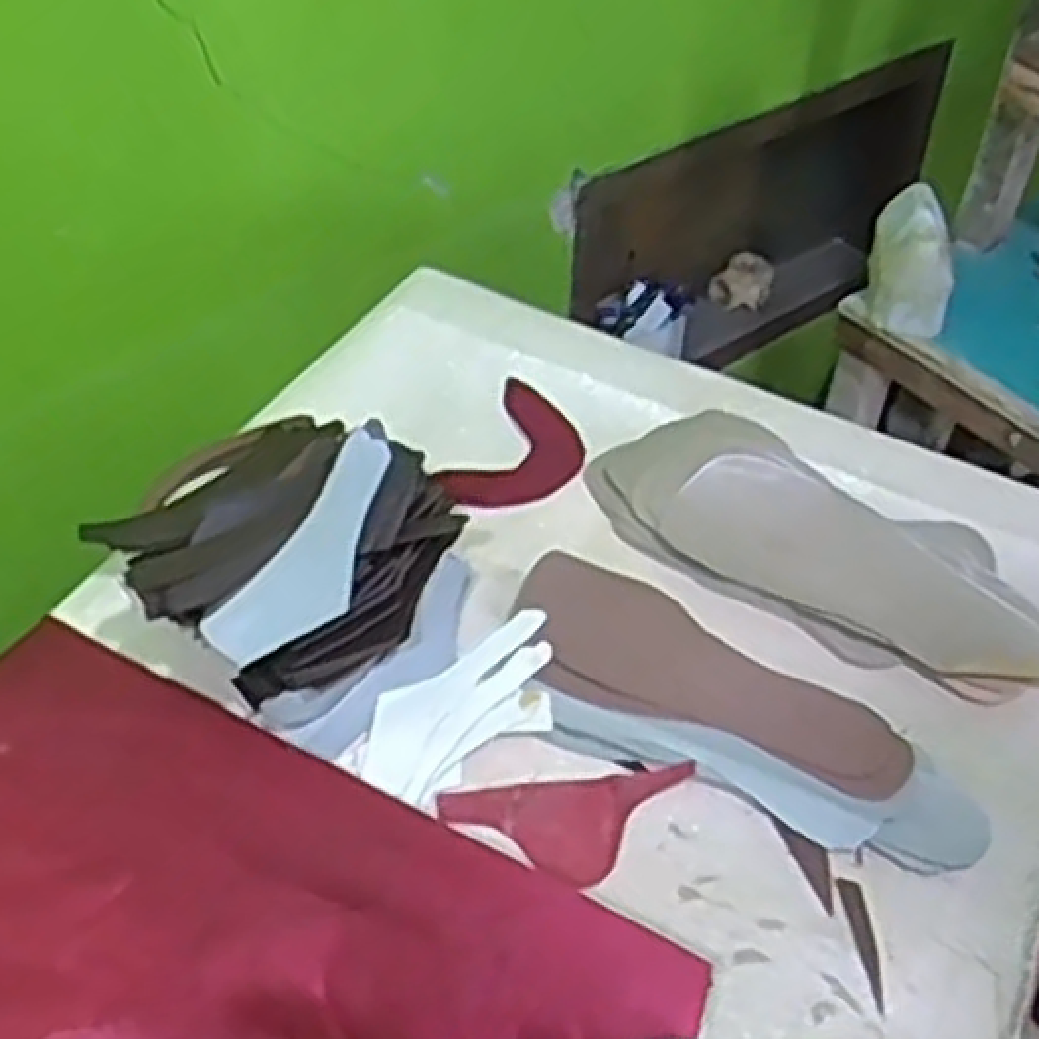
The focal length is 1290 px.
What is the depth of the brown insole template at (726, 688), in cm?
77.8
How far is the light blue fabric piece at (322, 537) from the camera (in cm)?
72.0
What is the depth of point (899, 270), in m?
1.216
